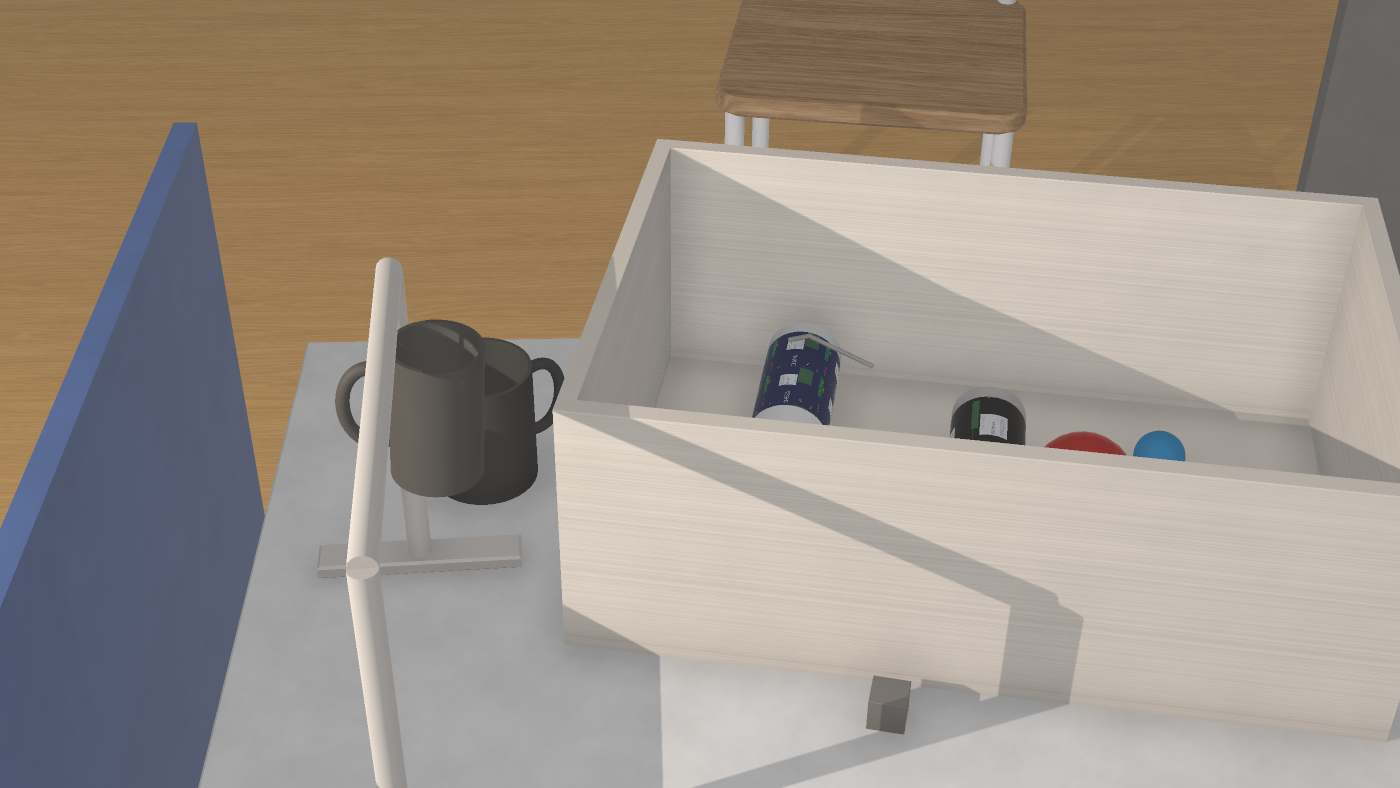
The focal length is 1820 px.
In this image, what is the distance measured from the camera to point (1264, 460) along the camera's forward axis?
1.56m

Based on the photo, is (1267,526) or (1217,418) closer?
(1267,526)

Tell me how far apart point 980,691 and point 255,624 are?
550 mm

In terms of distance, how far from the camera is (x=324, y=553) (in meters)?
1.44

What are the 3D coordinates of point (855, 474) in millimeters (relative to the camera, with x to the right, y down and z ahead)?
(106, 55, 1237)

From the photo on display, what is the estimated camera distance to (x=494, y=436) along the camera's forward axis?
4.825ft

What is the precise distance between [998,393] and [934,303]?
0.12 metres

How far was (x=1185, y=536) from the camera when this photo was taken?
1.22 metres

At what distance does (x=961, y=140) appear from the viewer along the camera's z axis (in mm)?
3441

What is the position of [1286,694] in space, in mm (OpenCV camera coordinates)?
(415, 213, 1288)

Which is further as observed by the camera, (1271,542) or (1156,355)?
(1156,355)

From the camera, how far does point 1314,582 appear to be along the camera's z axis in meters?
1.23

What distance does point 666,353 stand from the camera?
1.65m

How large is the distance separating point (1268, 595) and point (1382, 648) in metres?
0.09

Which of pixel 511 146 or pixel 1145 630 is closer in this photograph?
pixel 1145 630

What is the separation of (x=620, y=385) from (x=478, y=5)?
267.2 centimetres

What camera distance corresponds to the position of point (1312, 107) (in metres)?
3.56

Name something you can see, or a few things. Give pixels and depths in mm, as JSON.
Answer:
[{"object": "block", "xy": [888, 705], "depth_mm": 1288}, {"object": "hex key", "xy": [831, 347], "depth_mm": 1570}]
